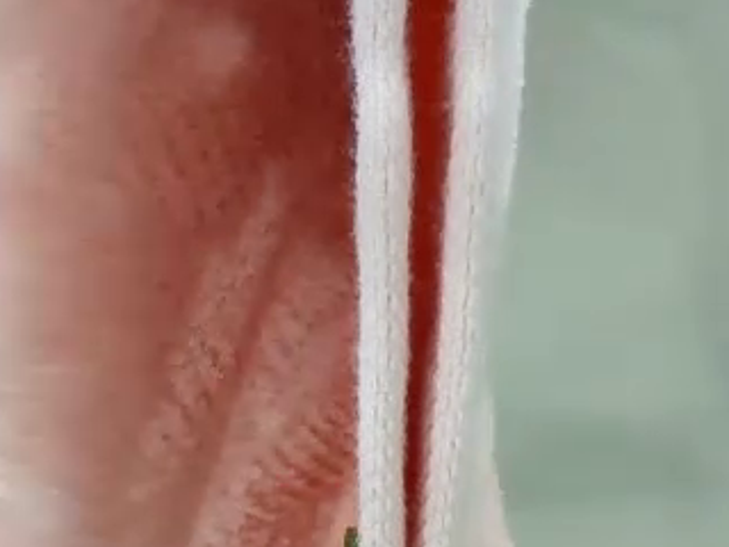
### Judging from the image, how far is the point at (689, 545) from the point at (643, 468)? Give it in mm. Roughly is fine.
67 millimetres

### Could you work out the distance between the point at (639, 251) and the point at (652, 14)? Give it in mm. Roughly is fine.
145 millimetres

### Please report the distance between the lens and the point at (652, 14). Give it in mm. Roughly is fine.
458 millimetres

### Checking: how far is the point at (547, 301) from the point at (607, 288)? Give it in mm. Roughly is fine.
38 millimetres

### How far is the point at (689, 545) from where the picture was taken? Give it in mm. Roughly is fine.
503 millimetres

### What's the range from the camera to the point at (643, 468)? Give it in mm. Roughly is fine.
503 millimetres

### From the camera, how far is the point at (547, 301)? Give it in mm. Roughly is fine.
502 millimetres

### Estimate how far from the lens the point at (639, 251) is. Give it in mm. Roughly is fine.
483 millimetres

